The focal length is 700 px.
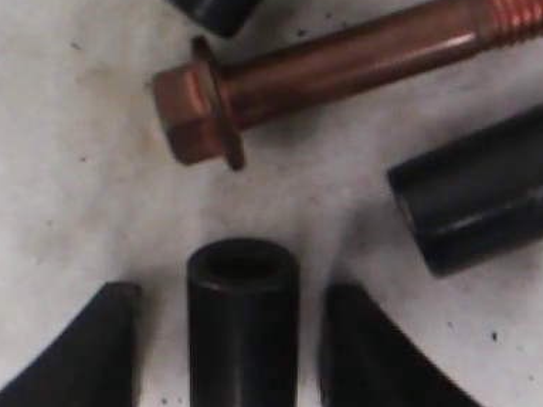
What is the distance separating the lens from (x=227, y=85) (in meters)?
0.097

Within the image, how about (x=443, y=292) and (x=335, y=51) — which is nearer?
(x=335, y=51)

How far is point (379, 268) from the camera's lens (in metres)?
0.120

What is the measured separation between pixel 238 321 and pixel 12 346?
0.153 ft

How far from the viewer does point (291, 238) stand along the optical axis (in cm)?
11.8

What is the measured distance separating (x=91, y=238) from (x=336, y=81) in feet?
0.166

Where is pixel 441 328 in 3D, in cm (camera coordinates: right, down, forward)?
(2.8, 2.1, 12.4)

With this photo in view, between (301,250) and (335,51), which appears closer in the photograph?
(335,51)

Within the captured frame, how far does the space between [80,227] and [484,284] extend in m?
0.068

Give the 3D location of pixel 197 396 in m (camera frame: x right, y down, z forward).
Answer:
(-0.012, 0.031, 0.115)

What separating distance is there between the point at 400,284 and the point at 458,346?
1.5 cm

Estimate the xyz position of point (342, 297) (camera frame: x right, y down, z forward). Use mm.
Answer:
(11, 14, 112)

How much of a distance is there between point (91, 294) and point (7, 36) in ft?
0.152

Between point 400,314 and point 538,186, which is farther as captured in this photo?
point 400,314

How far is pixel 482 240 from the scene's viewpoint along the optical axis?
101mm

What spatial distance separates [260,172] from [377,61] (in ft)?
0.091

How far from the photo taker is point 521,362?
12.6cm

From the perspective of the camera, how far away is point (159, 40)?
0.343 ft

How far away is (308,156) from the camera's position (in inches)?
4.41

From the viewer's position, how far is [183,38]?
10.5 centimetres

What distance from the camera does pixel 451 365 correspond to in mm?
127
